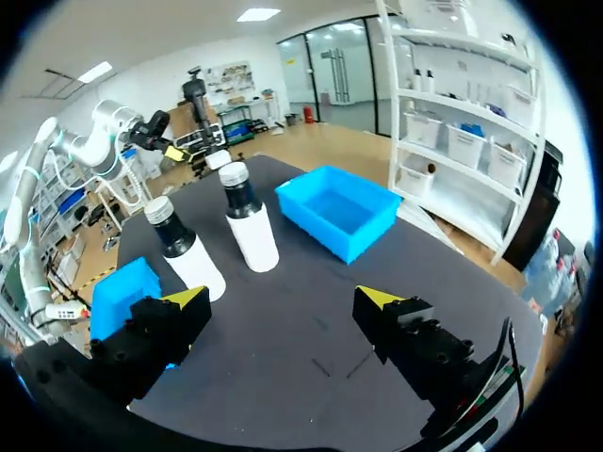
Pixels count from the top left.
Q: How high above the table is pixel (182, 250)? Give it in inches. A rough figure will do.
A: 5 inches
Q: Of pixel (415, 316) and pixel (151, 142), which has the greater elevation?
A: pixel (151, 142)
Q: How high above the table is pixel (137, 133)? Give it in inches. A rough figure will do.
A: 11 inches
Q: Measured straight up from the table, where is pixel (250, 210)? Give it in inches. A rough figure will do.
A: 5 inches
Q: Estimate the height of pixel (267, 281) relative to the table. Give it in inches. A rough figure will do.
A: 0 inches
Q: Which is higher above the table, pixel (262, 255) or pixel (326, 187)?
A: pixel (262, 255)
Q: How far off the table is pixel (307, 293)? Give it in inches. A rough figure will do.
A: 0 inches
